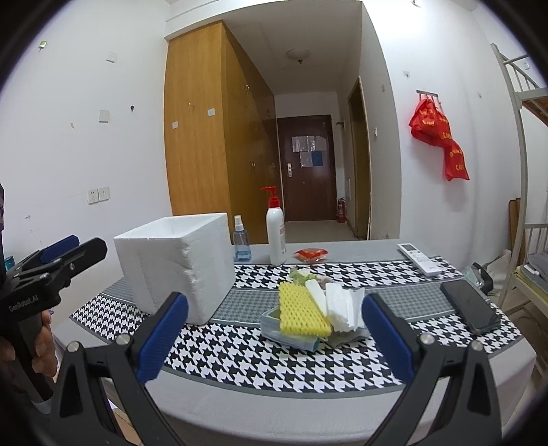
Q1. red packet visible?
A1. Yes.

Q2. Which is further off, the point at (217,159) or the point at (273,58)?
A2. point at (273,58)

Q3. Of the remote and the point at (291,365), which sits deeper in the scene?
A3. remote

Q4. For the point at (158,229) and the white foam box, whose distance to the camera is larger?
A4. point at (158,229)

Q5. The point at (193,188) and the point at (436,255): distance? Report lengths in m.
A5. 1.672

